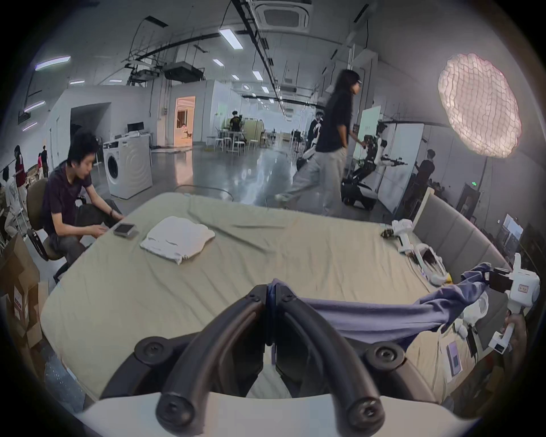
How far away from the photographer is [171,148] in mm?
5001

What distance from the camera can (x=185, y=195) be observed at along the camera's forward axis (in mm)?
964

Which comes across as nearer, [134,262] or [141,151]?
[134,262]

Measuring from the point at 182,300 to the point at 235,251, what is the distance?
0.901 ft

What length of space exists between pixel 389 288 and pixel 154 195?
8.415ft

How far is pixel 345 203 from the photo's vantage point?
2539mm

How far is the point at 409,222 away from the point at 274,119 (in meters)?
6.68

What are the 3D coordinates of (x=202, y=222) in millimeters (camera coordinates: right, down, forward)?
(-341, 14, 734)

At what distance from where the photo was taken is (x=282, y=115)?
585.9 cm

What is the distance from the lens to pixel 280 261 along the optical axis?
23.40 inches

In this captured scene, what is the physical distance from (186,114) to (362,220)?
7.19 m

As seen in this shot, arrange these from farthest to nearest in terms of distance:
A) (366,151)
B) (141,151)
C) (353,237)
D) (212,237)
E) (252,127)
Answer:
1. (252,127)
2. (366,151)
3. (141,151)
4. (353,237)
5. (212,237)

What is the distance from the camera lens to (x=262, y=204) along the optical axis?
2.07 metres

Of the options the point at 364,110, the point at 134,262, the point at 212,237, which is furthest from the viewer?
the point at 364,110

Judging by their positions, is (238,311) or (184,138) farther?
(184,138)

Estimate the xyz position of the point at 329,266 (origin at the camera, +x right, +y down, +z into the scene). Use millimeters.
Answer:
(224, 188, 602)

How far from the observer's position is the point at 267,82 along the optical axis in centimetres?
513.9

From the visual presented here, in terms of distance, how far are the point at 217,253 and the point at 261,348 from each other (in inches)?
21.03

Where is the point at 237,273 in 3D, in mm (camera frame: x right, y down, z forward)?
(-120, 182, 511)

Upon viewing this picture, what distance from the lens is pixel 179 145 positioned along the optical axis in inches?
214.28

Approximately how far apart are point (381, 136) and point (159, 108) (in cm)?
725.8

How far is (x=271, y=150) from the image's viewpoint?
596.2 cm
